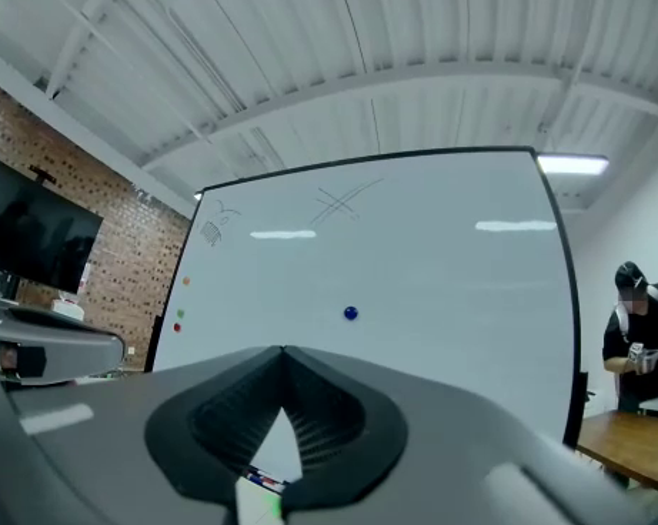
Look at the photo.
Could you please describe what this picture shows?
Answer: The picture shows a large whiteboard with a few marker drawings and round coloured magnets, seen past a gripper in a room with a white ceiling, a brick wall, a dark screen and a person standing beside a wooden table.
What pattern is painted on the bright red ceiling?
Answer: The ceiling is not bright red; it is white.
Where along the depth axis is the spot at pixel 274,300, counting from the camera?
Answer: 2ft or so.
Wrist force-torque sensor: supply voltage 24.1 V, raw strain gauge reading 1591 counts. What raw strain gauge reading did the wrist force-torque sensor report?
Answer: 1591 counts
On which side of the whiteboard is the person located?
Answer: To the right of it
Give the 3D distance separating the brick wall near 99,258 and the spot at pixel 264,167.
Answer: Just about 7ft.
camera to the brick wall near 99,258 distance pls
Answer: Looks like 5ft.
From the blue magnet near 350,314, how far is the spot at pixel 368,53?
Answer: approx 6ft
